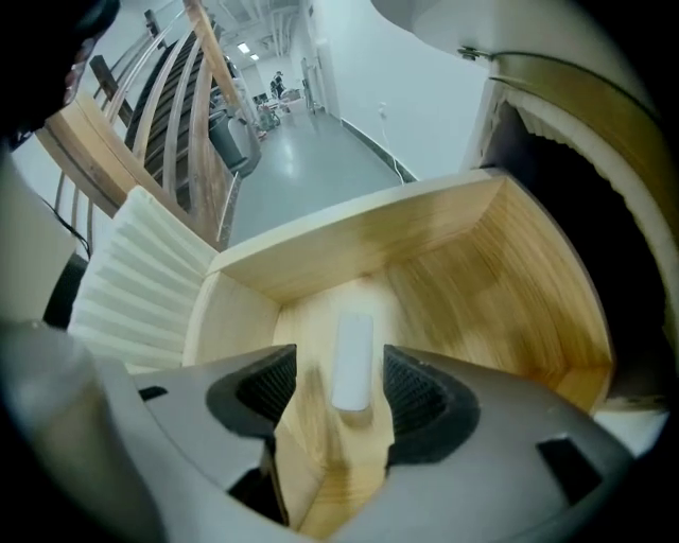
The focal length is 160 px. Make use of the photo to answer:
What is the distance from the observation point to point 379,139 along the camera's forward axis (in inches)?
43.39

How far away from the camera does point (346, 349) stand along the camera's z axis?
12.9cm

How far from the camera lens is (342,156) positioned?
1.30 m

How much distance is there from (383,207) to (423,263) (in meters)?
0.11

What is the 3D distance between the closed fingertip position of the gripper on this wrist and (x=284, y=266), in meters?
0.07

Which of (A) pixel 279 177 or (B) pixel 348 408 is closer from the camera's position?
(B) pixel 348 408

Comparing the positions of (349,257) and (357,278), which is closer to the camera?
(349,257)

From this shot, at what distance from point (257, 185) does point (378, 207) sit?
1.57 meters

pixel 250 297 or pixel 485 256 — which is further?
pixel 485 256

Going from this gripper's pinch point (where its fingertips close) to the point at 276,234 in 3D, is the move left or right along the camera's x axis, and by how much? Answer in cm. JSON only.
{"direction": "left", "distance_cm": 3.6}

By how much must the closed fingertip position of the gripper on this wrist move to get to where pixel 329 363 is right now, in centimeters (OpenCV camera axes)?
(-0.4, 4.5, 4.8)

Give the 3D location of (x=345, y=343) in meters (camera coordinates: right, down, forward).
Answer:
(0.005, 0.063, 0.131)

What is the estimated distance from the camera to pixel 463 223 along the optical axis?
153 millimetres

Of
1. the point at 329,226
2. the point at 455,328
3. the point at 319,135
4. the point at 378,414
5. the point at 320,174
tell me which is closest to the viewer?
the point at 329,226

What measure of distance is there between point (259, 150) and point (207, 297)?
2.23 meters

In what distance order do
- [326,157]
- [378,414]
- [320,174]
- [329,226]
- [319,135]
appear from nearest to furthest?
[329,226]
[378,414]
[320,174]
[326,157]
[319,135]

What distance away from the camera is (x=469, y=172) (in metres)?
0.11

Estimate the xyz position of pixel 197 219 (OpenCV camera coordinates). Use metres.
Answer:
(-0.814, -0.293, 0.721)

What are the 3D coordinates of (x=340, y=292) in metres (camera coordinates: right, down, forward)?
(0.000, 0.026, 0.188)

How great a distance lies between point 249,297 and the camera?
13.6 cm

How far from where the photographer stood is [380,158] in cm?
120.4

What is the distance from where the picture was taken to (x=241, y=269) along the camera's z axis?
0.11 metres

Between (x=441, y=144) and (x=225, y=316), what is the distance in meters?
0.98

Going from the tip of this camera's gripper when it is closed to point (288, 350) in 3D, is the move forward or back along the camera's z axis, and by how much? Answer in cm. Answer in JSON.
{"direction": "back", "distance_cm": 2.1}

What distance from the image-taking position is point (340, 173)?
3.845 feet

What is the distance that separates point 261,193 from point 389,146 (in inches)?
42.88

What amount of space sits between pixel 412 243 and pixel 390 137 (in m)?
1.25
